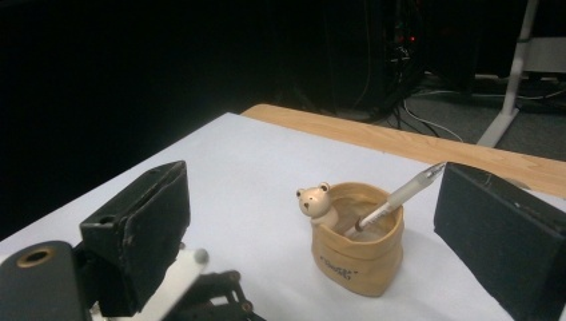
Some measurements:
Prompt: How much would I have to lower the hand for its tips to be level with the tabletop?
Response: 19.4 cm.

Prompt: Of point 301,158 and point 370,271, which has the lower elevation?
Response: Point 301,158.

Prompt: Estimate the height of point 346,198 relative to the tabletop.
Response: 6.3 cm.

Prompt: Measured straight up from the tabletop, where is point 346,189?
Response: 7.3 cm.

